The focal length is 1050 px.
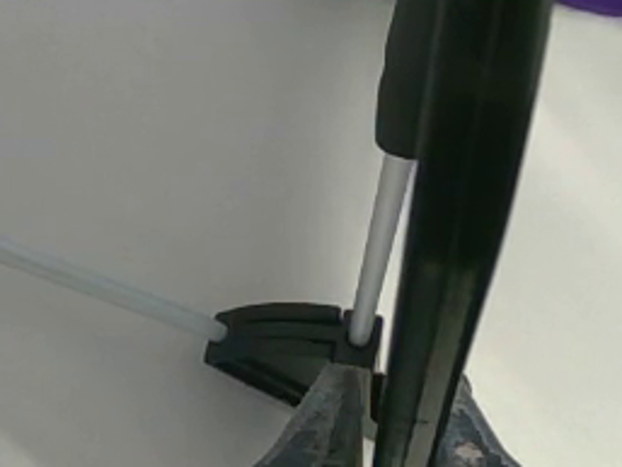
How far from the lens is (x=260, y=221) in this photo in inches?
11.14

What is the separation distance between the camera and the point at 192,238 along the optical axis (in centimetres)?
26.8

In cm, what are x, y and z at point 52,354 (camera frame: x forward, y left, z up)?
(23.4, 5.6, -2.6)

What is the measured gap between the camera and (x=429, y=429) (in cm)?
9.1

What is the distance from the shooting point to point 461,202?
7.4 cm

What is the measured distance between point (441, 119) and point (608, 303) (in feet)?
1.029

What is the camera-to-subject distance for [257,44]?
0.306m

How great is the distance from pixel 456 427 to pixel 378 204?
175 mm

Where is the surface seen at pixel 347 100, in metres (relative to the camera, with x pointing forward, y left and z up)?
(0.320, -0.012, 0.040)

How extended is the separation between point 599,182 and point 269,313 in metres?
0.177

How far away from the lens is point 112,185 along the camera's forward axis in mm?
259

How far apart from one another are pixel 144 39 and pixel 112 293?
0.073 meters

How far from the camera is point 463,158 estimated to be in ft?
0.237

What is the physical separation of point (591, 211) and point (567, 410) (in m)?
0.084

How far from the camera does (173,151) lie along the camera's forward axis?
0.274 meters

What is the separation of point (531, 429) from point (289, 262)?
0.097m

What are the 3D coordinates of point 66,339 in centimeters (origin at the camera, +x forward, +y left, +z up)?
(23.7, 5.4, -2.4)

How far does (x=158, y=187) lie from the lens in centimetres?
26.7
